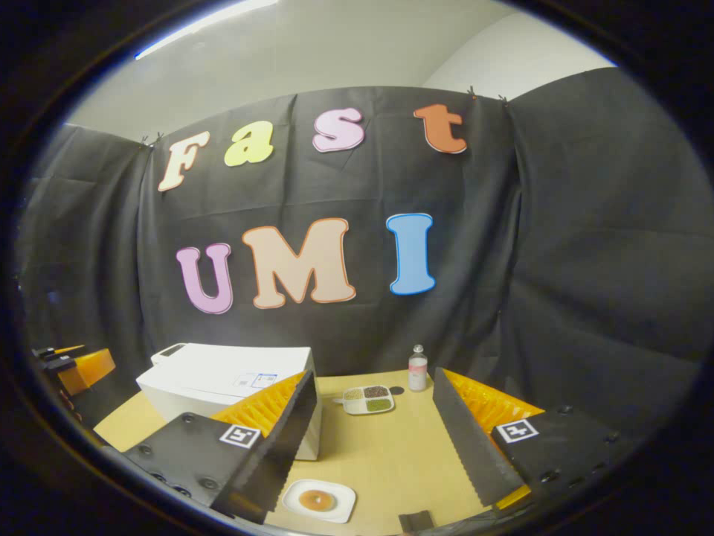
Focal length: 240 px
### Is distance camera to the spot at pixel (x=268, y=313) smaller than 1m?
Yes

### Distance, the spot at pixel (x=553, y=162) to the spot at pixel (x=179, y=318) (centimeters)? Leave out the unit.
166.2

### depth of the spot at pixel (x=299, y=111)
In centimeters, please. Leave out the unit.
74.8

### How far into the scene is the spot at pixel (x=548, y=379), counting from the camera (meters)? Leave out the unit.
0.511

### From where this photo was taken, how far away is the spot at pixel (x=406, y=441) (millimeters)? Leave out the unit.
447

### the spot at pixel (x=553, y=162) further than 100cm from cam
No

